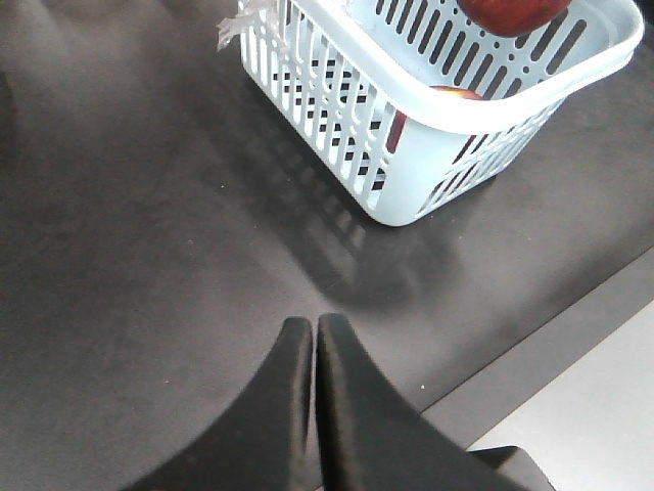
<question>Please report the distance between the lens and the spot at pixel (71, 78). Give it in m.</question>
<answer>0.443 m.</answer>
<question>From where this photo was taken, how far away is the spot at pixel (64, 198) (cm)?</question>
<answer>37.5 cm.</answer>
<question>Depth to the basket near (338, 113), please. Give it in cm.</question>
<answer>35.2 cm.</answer>
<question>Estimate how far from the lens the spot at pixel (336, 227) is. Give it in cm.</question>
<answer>39.0 cm.</answer>
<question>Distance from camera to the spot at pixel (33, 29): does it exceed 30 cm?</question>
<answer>Yes.</answer>
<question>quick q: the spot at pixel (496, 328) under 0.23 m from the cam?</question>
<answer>No.</answer>
